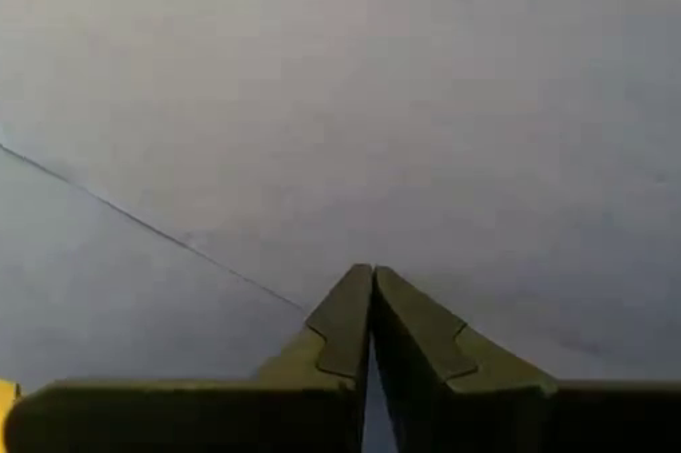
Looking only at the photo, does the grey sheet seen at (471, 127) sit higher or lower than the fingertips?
In the photo, the grey sheet seen at (471, 127) appears higher than the fingertips.
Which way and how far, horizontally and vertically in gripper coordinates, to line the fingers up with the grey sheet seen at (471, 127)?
It's 1.0 inches to the right and 1.6 inches up in the gripper's frame.
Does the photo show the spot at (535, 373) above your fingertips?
No.
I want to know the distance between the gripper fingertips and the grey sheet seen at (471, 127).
1.9 inches from the fingertips.
